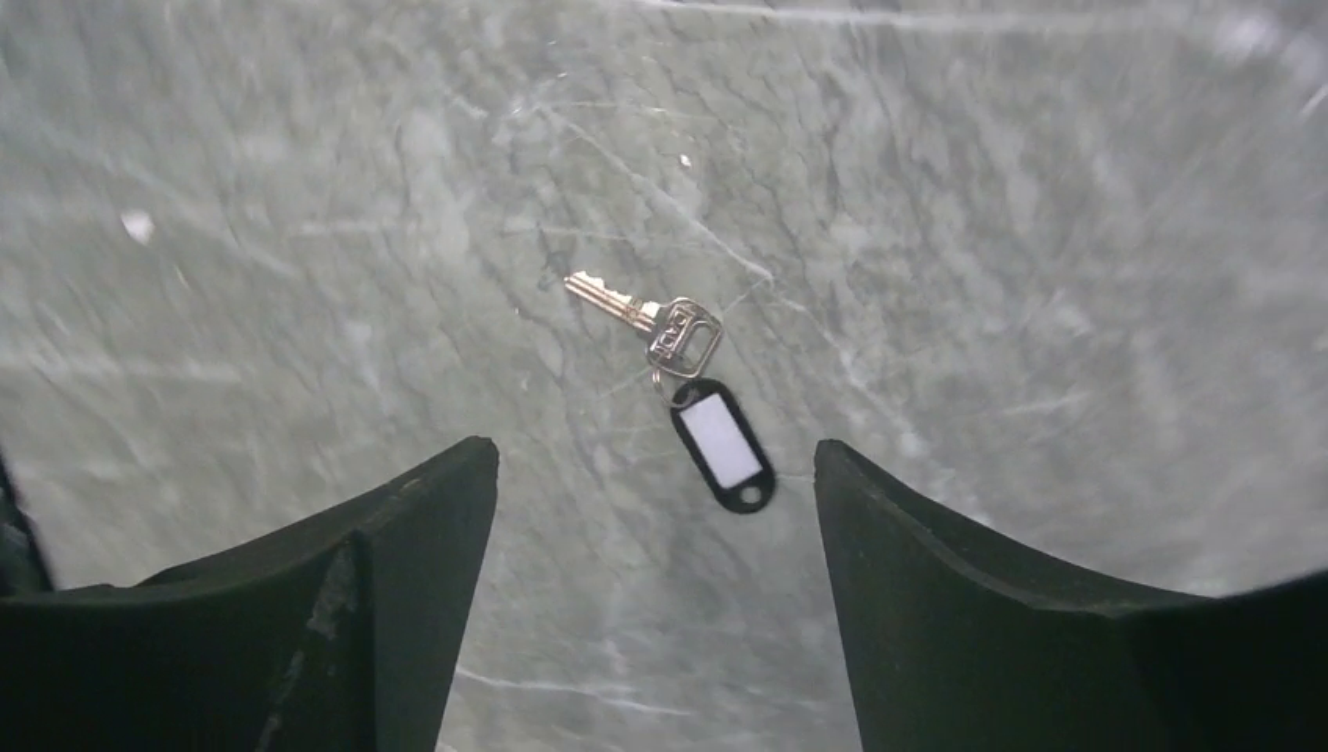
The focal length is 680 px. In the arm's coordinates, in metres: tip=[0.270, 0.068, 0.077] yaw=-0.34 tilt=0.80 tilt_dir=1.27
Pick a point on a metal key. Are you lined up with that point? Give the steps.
Metal key: pixel (671, 321)
Where the gripper would land, going straight down: (668, 413)
Offset right in the picture: about 0.001 m
Offset up in the picture: about 0.030 m
Picture right, in the arm's axes = (cos(yaw), sin(yaw)) = (cos(-0.34), sin(-0.34)) = (0.943, -0.333)
Picture up, in the arm's axes = (-sin(yaw), cos(yaw)) = (0.333, 0.943)
Move = offset right * picture right + offset up * picture up = 0.001 * (0.943, -0.333) + 0.030 * (0.333, 0.943) = (0.011, 0.028) m
Goal = tip + move = (0.270, 0.068) + (0.011, 0.028) = (0.281, 0.096) m
Distance to move = sqrt(0.011^2 + 0.028^2) = 0.030 m
Lined up (within 0.02 m)? 0.030 >= 0.02, so no
